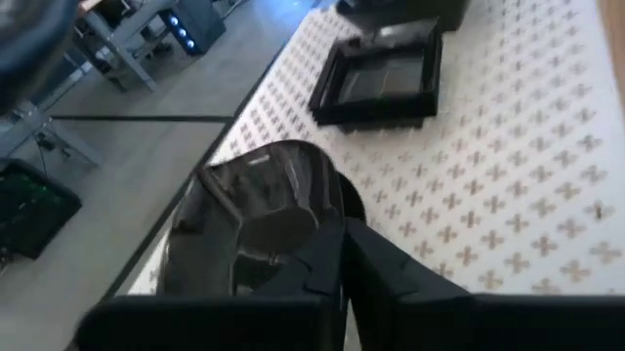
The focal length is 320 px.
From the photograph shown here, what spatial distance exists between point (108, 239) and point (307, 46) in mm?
2011

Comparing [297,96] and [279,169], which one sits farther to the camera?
[297,96]

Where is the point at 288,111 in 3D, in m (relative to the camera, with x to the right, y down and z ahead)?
(-0.018, -0.047, 0.223)

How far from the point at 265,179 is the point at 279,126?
88 millimetres

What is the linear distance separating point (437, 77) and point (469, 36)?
6.8 cm

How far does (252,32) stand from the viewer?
9.783 feet

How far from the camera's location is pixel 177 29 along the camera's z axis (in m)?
3.038

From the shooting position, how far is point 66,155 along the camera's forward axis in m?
2.483

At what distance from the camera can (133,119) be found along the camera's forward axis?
2757 mm

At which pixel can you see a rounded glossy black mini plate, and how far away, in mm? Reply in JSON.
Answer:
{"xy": [256, 211], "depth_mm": 132}

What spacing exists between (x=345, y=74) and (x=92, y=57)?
12.214ft

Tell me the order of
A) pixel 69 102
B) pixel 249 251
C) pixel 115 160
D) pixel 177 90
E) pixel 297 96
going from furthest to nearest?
pixel 69 102 → pixel 177 90 → pixel 115 160 → pixel 297 96 → pixel 249 251

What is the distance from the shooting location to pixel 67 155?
2490 millimetres

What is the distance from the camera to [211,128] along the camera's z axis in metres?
2.167

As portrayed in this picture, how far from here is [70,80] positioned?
3668 millimetres

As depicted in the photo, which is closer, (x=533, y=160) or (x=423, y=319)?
(x=423, y=319)

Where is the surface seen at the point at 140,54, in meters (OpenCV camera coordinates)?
(-1.721, -1.233, 3.095)

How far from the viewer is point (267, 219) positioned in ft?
0.421
